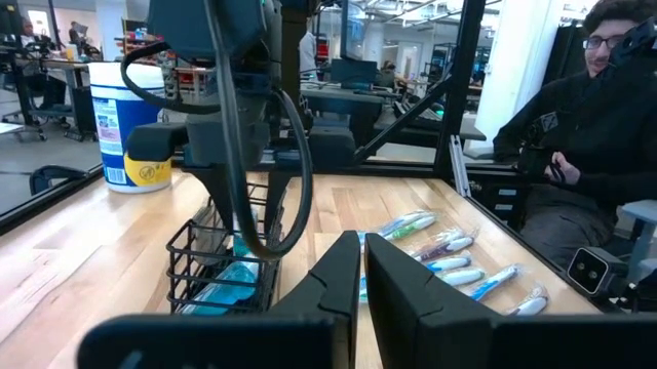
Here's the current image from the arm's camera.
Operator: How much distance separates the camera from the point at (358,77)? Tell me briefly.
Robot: Its depth is about 1.48 m.
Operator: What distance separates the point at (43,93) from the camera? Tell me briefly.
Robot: 3.50 m or so.
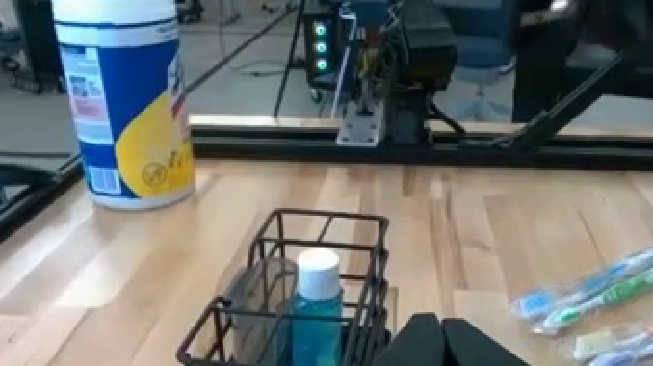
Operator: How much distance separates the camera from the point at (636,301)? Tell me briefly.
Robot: Its depth is about 0.48 m.
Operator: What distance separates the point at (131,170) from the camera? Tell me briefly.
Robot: 0.64 m or so.
